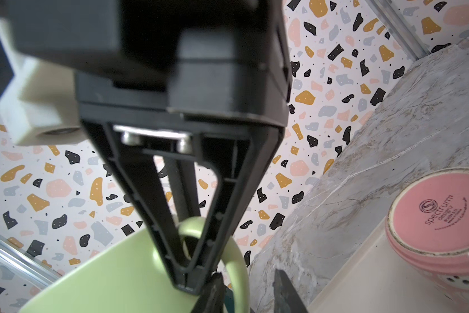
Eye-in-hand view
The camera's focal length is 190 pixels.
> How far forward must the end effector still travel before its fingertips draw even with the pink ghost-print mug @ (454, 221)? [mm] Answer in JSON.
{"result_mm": 43}
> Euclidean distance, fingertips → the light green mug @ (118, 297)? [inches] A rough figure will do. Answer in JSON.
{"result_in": 2}
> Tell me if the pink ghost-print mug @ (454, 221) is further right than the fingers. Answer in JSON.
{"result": true}
